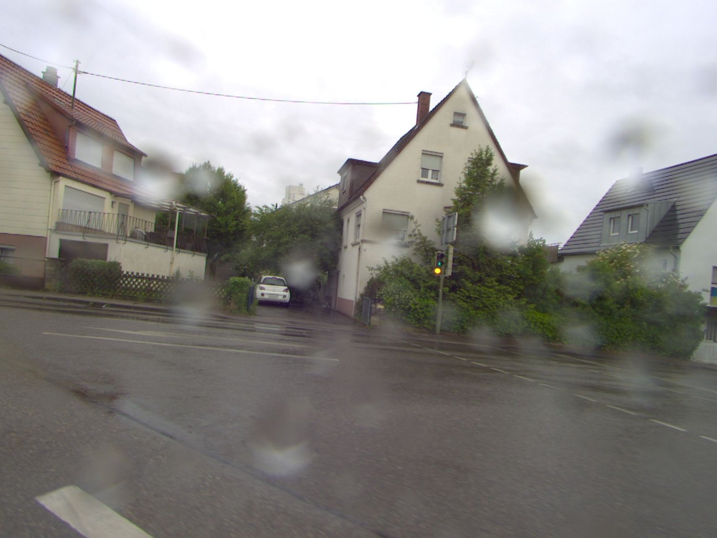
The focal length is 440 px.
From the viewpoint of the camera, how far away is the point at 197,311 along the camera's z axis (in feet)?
45.8

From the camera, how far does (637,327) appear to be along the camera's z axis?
753 inches

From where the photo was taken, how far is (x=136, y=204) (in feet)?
74.7

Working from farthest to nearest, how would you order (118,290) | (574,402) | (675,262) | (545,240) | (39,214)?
(545,240) > (675,262) > (39,214) > (118,290) > (574,402)

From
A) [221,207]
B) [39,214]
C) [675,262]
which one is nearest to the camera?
[39,214]

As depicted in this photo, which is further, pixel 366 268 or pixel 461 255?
pixel 366 268

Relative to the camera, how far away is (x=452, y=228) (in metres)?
16.6

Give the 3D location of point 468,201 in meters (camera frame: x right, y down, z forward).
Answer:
(4.49, -2.66, 18.51)

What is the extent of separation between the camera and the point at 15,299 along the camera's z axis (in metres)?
12.0

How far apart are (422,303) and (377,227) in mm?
4515

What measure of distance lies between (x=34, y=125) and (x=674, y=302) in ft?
90.1

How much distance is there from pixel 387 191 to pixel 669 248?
51.4 feet

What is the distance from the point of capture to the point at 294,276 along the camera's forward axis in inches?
990

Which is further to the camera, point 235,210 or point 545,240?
point 545,240

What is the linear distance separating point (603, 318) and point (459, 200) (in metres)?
7.65

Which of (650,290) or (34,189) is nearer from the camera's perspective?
(34,189)

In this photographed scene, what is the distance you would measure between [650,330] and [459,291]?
339 inches

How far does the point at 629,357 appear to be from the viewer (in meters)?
17.6

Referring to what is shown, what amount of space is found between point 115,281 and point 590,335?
723 inches

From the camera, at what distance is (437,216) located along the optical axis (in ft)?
67.0

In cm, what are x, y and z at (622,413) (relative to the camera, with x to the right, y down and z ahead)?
(421, 223, 721)

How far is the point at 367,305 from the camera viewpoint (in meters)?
19.3

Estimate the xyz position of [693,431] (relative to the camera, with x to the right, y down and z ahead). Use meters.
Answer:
(4.89, 2.29, 6.65)
